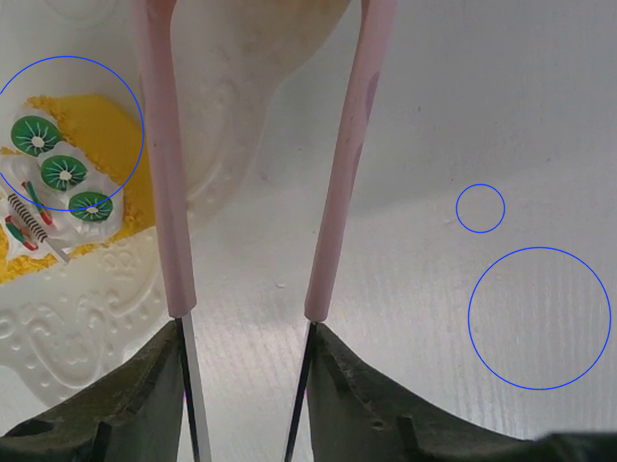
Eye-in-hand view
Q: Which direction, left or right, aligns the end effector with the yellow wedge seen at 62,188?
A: left
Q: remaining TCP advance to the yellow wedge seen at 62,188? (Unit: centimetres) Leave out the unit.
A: 3.5
